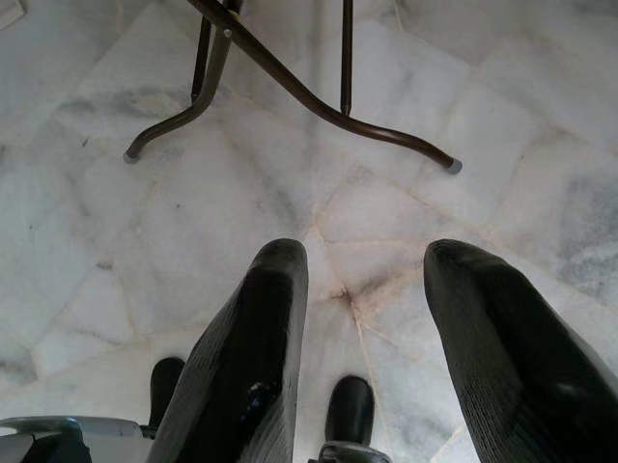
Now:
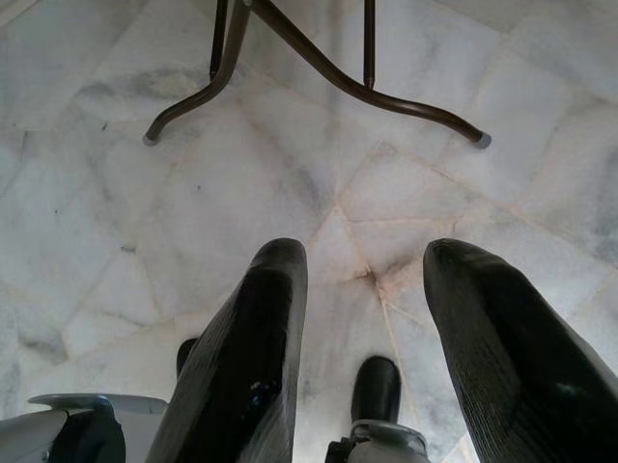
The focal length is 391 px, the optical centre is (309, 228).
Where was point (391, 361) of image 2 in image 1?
[365, 381]
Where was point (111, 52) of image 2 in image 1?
[94, 70]
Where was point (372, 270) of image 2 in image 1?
[347, 290]
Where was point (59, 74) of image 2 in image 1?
[40, 90]
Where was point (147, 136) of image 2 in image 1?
[127, 154]
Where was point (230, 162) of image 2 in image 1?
[210, 181]
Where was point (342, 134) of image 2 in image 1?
[320, 157]
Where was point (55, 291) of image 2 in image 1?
[26, 309]
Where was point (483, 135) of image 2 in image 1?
[454, 161]
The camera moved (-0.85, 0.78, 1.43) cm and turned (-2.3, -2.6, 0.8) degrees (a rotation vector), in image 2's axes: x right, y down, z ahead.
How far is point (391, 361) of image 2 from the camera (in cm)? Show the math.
Match in image 1: (365, 381)
Lens distortion: small
Corrected for the turn = (365, 381) rotated by (2.3, 2.6, -0.8) degrees = (384, 363)
Disparity in x = 384 - 391 = -7 px, too small to triangulate
Depth ~ 62.8 cm
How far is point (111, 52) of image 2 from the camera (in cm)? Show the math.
Match in image 1: (94, 70)
Lens distortion: small
Corrected for the turn = (94, 70) rotated by (2.3, 2.6, -0.8) degrees = (111, 58)
Disparity in y = 58 - 52 = 6 px, too small to triangulate
Depth ~ 88.6 cm
